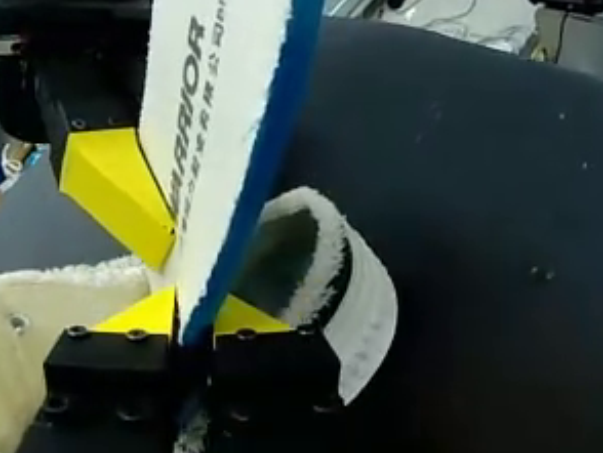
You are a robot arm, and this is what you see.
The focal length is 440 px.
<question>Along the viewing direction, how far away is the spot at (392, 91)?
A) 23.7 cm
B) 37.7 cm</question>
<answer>A</answer>
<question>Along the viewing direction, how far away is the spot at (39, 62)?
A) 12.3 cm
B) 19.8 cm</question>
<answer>A</answer>
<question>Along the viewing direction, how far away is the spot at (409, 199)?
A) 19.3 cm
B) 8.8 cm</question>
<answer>A</answer>
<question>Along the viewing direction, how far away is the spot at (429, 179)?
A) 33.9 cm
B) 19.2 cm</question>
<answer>B</answer>
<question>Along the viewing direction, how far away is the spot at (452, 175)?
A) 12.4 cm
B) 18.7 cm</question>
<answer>B</answer>
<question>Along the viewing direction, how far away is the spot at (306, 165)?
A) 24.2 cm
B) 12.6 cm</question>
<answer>A</answer>
